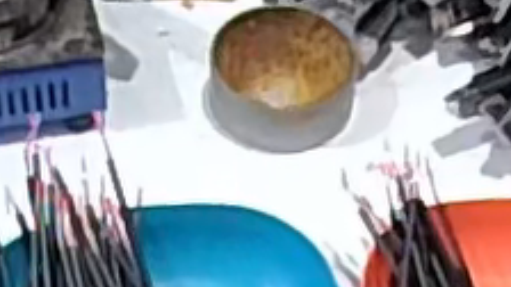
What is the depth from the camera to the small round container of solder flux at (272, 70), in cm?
59.8
